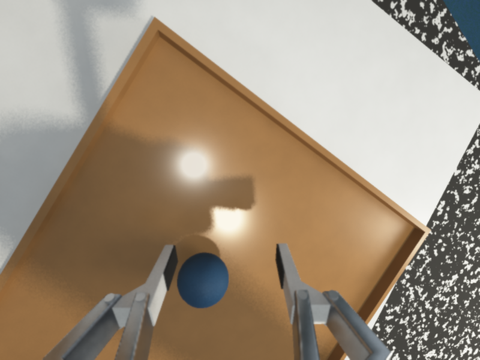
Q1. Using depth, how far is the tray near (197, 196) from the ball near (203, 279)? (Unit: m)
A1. About 0.062 m

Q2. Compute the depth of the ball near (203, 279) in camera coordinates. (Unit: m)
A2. About 0.158 m

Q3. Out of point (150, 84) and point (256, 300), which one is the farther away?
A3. Point (256, 300)

